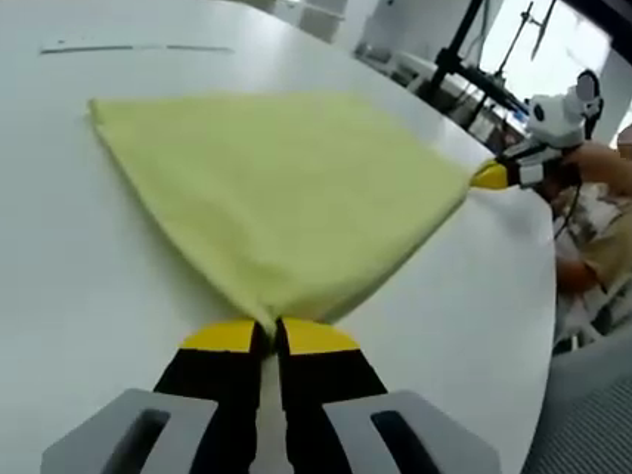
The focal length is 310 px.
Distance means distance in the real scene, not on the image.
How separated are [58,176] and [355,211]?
19.4 centimetres

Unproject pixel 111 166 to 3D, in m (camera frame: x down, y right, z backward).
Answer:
(-0.040, -0.124, -0.158)

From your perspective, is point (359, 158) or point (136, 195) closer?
point (136, 195)

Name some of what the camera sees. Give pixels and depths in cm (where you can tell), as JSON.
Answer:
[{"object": "grey chair", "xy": [631, 408]}, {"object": "yellow garment", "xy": [275, 194], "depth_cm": 19.5}]

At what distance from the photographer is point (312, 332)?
109 mm

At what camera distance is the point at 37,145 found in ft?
0.451

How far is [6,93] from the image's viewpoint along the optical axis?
0.146 m

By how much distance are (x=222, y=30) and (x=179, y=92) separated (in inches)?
13.82

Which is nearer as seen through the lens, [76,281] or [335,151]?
[76,281]

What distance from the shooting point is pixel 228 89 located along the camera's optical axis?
0.968 feet

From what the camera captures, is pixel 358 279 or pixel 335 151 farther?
pixel 335 151

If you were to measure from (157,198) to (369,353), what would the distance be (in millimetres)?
137

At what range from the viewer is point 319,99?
0.360 m

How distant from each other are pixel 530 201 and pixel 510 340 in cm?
41.2

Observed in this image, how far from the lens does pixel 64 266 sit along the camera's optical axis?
0.352 feet

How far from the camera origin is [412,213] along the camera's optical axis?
0.817 ft

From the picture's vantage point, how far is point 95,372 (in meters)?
0.089

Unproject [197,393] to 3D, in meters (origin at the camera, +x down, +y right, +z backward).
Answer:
(0.042, -0.028, -0.070)
